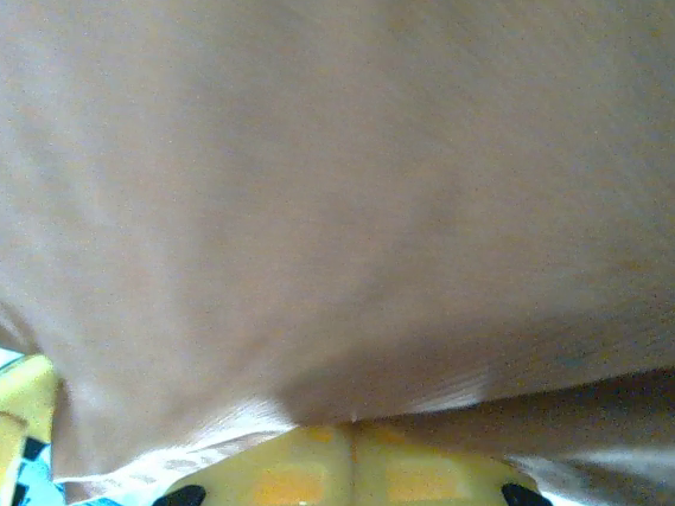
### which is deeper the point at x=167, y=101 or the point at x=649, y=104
The point at x=167, y=101

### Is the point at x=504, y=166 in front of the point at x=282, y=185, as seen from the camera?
Yes

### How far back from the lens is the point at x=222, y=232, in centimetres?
Roughly 12.9 centimetres

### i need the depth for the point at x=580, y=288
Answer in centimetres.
Roughly 7.9 centimetres

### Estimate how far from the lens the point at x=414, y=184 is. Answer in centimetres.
Roughly 9.1 centimetres

